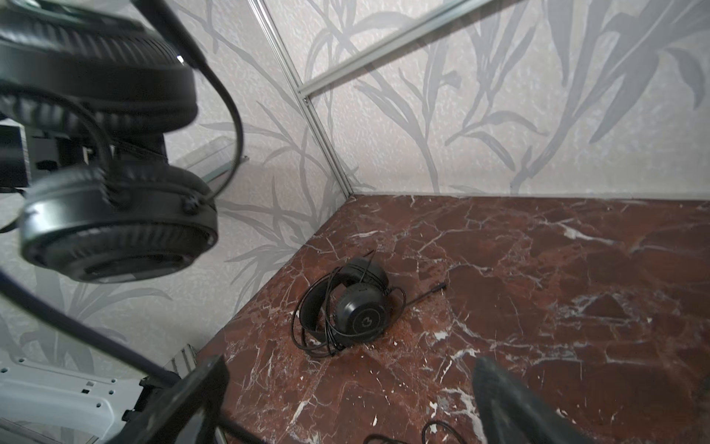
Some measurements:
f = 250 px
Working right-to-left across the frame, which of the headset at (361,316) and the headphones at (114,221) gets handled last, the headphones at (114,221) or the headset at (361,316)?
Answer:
the headphones
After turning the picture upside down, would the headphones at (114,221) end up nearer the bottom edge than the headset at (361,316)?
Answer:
yes
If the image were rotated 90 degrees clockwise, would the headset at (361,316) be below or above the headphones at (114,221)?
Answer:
below
